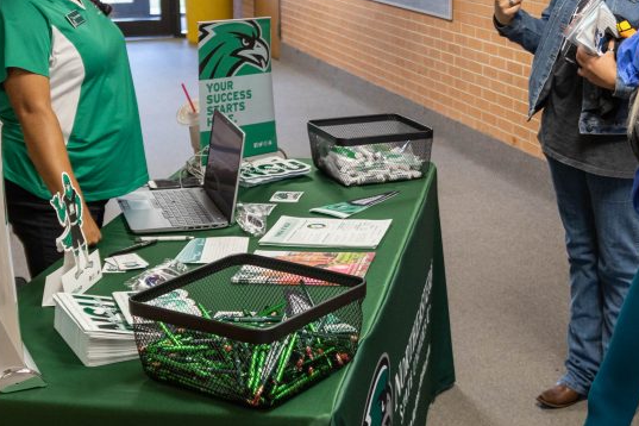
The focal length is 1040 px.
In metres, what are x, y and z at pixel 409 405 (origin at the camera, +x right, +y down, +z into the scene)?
(0.22, 0.48, 2.68)

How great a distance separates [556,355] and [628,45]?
151 centimetres

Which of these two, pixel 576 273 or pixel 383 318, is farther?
pixel 576 273

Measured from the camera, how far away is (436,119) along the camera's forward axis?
6951mm

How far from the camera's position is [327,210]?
8.78ft

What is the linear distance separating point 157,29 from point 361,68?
4174 mm

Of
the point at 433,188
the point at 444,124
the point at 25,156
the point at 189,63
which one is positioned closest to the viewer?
the point at 25,156

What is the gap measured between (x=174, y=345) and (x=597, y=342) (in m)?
1.87

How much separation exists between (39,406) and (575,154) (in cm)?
178

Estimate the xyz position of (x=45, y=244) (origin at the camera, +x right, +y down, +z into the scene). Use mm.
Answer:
(-709, 83, 2651)

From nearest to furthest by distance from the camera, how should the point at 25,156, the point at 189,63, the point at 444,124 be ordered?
the point at 25,156 → the point at 444,124 → the point at 189,63

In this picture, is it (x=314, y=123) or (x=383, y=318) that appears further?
(x=314, y=123)

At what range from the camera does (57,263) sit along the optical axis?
2276mm

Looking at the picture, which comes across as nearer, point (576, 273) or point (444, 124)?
point (576, 273)

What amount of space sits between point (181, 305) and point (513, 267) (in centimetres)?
293

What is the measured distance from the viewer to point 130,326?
1879mm

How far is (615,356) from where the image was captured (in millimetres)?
2285

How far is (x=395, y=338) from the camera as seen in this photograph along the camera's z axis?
2263 millimetres

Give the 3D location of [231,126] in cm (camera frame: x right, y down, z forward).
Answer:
(-22, -21, 257)

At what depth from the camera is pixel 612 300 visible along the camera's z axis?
310 centimetres

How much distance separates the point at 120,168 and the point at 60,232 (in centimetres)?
23

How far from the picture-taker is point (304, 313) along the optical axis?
1664mm

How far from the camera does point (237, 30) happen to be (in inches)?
117
